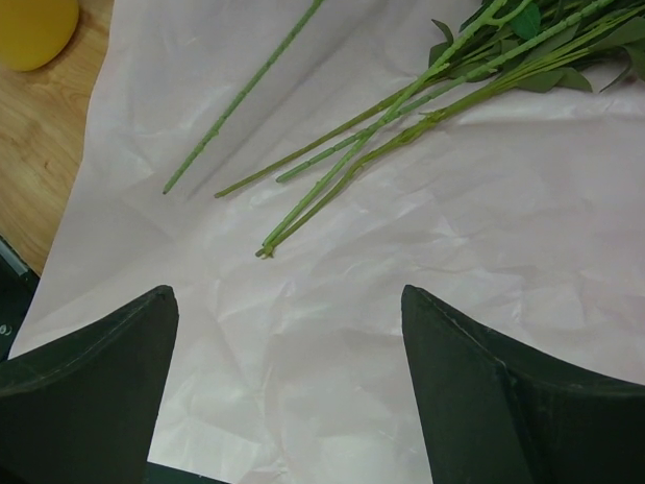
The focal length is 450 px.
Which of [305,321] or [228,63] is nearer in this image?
[305,321]

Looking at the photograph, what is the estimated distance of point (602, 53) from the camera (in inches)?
12.10

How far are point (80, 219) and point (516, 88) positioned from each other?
376 mm

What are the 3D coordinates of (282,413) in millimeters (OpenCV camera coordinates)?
(-27, 116, 301)

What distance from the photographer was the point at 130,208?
39.2 centimetres

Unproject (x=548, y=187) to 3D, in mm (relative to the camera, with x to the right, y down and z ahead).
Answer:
(146, -35, 300)

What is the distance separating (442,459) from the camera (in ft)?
0.360

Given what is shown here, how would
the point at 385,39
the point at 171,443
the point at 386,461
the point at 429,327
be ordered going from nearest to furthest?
the point at 429,327
the point at 386,461
the point at 171,443
the point at 385,39

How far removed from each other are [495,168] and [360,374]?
0.167 m

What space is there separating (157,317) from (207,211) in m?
0.256

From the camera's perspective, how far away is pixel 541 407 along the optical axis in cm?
6.7

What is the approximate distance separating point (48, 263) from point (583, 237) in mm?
416

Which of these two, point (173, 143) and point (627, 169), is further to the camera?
point (173, 143)

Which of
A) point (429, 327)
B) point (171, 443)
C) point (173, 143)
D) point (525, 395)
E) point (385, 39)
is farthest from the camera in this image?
point (173, 143)

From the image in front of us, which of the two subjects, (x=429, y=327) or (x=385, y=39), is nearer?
(x=429, y=327)

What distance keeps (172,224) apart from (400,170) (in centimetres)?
19.5

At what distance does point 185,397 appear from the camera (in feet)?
1.057

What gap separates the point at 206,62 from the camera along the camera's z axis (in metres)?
0.425

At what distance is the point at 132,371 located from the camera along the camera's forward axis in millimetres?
104

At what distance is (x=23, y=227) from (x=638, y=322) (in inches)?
20.37

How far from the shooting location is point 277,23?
1.365ft

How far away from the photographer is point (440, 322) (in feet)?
0.361

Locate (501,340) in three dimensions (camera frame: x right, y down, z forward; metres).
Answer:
(0.038, 0.021, 0.098)
